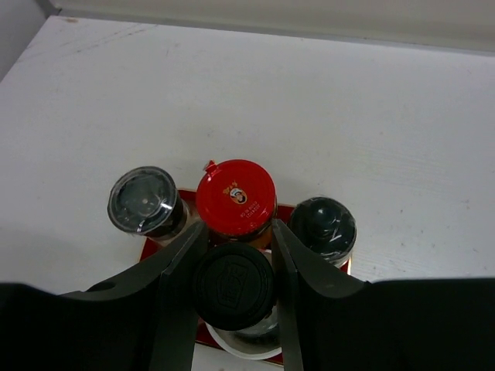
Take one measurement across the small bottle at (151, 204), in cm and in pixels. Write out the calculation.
Physical span: about 5.7 cm
Edge pixels: (121, 230), (174, 185)
Span in the image = sqrt((174 - 121)^2 + (230 - 185)^2) = 70 px
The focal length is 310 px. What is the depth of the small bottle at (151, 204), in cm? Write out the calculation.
Depth = focal length * physical span / span in the image = 310 * 5.7 / 70 = 25.2 cm
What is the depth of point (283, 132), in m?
0.43
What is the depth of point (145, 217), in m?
0.25
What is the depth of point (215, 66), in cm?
49.4
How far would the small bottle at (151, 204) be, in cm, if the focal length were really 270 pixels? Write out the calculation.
Depth = focal length * physical span / span in the image = 270 * 5.7 / 70 = 22.0 cm
